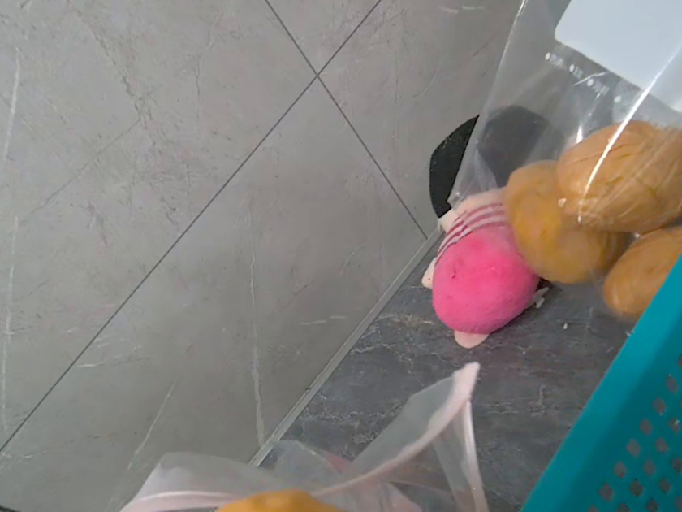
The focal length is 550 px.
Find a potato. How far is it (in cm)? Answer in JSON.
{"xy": [632, 174], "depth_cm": 27.7}
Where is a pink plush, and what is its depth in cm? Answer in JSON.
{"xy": [481, 279], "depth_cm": 39.1}
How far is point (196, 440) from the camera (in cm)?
58.4
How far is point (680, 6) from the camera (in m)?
0.249
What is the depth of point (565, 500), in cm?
21.4
